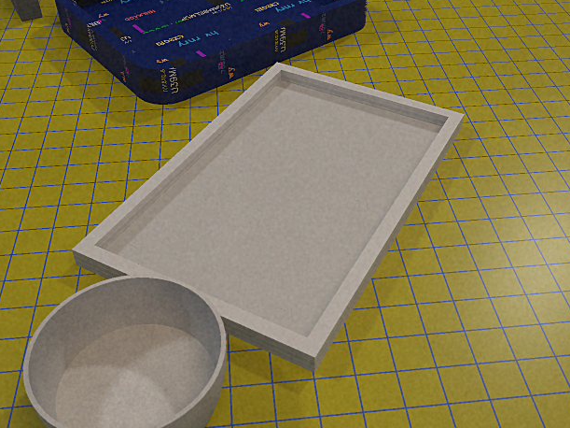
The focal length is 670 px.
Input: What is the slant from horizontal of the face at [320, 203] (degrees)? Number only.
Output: 0
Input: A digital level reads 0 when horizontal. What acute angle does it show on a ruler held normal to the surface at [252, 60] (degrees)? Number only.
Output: 0
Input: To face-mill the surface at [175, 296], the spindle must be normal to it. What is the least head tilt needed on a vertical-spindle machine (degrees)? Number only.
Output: 85
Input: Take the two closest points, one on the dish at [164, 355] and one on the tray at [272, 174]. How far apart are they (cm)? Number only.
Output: 0.7
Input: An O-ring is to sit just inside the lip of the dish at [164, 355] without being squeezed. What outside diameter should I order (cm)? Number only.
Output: 7.6
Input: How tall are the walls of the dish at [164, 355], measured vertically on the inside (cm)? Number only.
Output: 2.8
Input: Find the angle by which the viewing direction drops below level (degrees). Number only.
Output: 43
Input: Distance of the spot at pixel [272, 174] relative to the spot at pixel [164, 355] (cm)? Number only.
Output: 13.8
